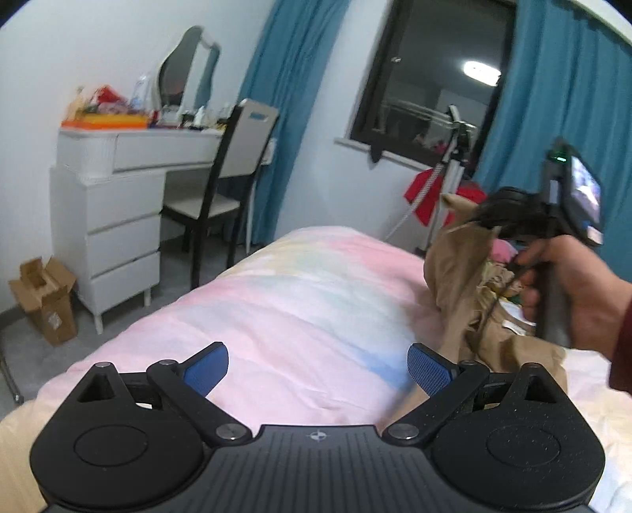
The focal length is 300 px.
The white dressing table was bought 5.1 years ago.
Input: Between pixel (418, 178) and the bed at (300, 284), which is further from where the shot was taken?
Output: pixel (418, 178)
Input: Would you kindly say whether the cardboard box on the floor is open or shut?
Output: The cardboard box is open.
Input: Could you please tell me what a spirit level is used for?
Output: A spirit level is used to check whether a surface is perfectly horizontal or vertical.
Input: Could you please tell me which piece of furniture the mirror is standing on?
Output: The white dressing table
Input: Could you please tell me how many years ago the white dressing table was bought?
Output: 5.1 years ago
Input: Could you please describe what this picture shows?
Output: A robot gripper is in front of a bed with a pastel cover in a bedroom with a white dressing table, a chair and blue curtains, while a hand on the right holds a device with a screen.
